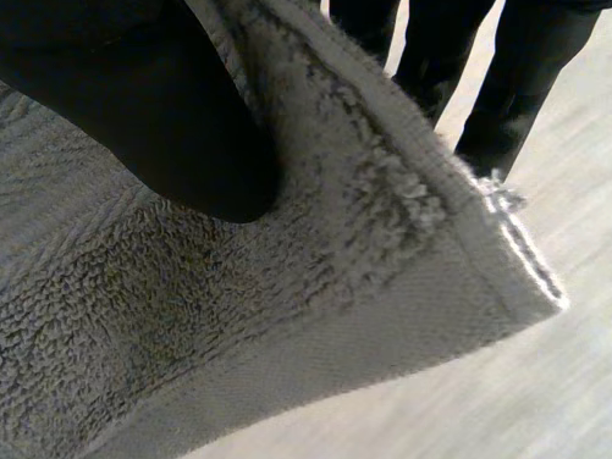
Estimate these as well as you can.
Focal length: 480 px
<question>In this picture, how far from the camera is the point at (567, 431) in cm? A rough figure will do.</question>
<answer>56</answer>
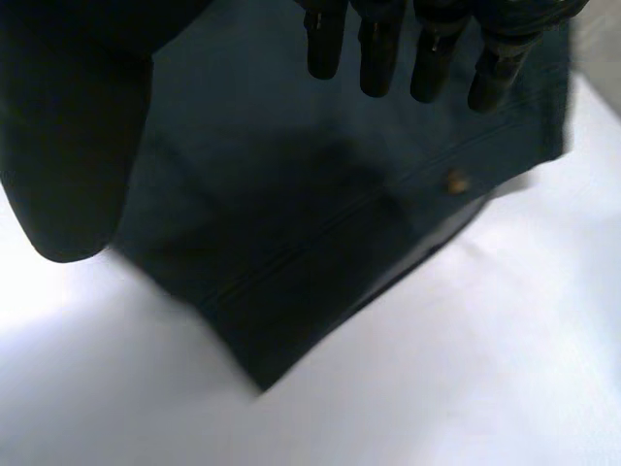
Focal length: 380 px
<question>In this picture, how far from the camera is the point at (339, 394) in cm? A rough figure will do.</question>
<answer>18</answer>
